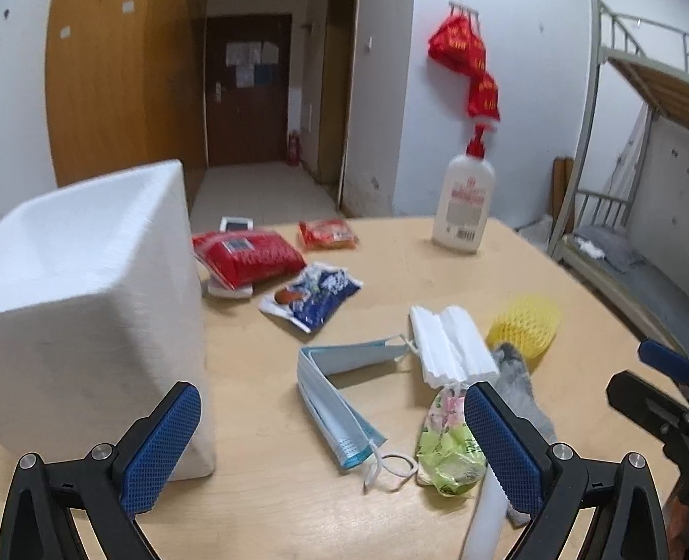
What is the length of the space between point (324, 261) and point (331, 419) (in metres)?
0.243

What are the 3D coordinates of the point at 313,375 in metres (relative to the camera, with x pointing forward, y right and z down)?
(0.209, -0.021, 0.066)

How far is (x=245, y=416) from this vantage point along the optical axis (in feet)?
0.702

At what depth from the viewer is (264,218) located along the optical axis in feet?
7.620

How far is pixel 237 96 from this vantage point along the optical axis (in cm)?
317.2

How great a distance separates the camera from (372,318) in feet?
1.054

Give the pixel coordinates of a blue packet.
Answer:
(315,295)

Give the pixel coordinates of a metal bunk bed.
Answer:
(586, 116)

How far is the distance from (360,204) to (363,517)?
81.78 inches

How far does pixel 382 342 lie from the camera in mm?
245

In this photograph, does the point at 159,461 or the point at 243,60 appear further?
the point at 243,60

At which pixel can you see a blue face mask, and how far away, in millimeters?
(325, 405), 202 millimeters

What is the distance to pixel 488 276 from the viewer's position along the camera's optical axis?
1.356ft

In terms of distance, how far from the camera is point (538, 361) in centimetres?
28.1

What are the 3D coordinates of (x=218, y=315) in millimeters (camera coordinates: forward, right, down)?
(305, -130, 36)

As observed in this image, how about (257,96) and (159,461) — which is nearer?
(159,461)

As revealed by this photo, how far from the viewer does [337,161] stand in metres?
2.858

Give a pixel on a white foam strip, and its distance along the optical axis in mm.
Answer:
[485, 519], 150 mm

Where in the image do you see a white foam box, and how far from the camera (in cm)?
[71,305], 7.6 cm

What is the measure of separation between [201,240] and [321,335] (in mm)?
164

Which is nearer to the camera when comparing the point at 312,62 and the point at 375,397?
the point at 375,397

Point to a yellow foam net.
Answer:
(525, 323)

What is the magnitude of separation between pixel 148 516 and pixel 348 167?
2344 mm
